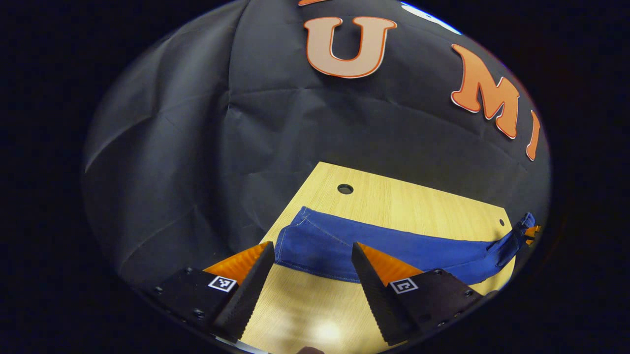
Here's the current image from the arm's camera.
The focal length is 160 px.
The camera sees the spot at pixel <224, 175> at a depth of 0.527 m.
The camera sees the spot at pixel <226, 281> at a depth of 0.066 m.
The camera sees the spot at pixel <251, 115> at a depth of 0.422 m.
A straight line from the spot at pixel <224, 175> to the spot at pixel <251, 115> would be 0.277 m long.
